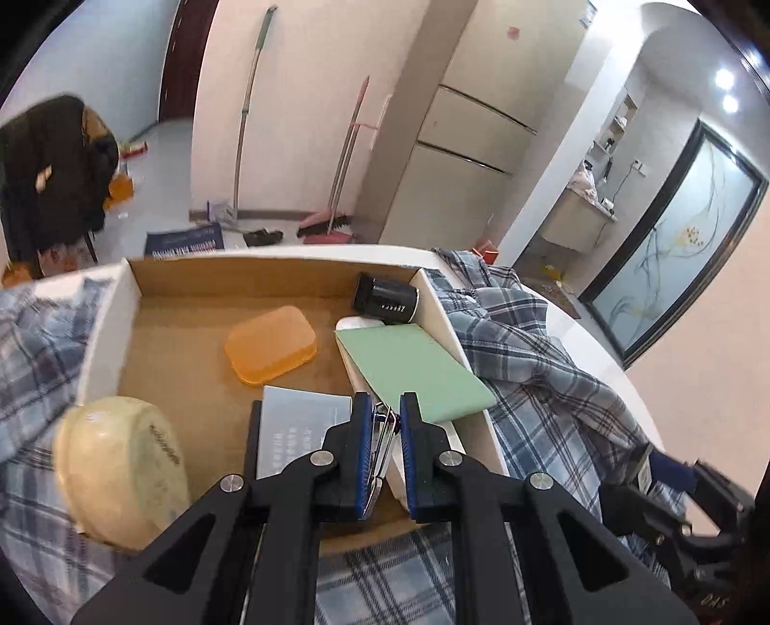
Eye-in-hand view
<question>the black cylinder how wide
Tell me briefly.</question>
<answer>Probably around 0.032 meters.</answer>
<question>Which one is closer to the lens, the orange soap case or the grey booklet, in this image? Tell me briefly.</question>
<answer>That's the grey booklet.</answer>
<question>Guess how far the black cylinder is from the lens. Tell me briefly.</question>
<answer>0.215 meters or so.</answer>
<question>How long is the black cylinder, measured along its longest visible side? Tell me briefly.</question>
<answer>Looks like 0.047 meters.</answer>
<question>How far apart are the grey booklet seen at x=301, y=433 and the orange soap case seen at x=271, y=344 in real space, point to point? Tell me briefly.</question>
<answer>Somewhere around 0.067 meters.</answer>
